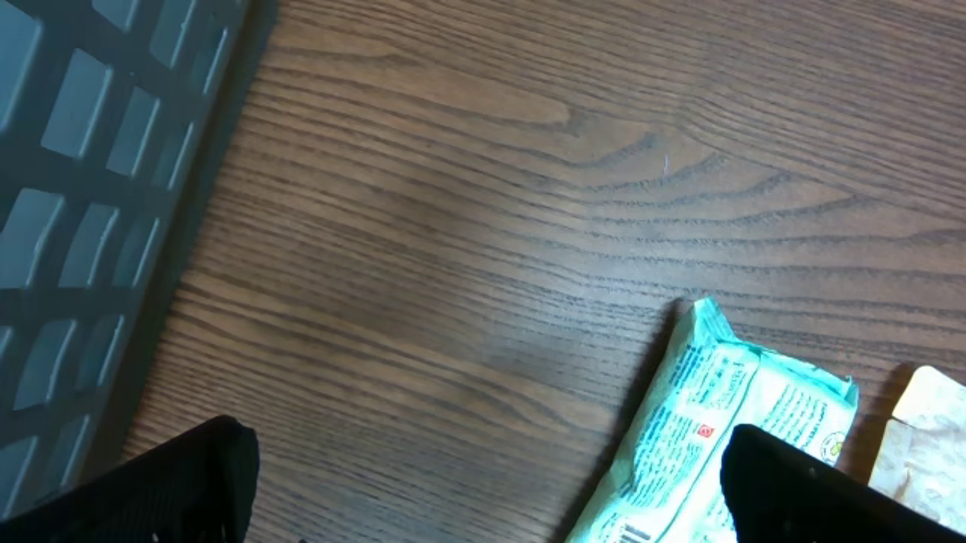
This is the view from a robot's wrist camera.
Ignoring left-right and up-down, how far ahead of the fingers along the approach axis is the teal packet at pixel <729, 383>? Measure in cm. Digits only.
7.5
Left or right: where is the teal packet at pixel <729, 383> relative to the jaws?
right
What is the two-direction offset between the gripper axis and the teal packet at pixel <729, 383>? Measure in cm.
9.2 right and 4.5 down
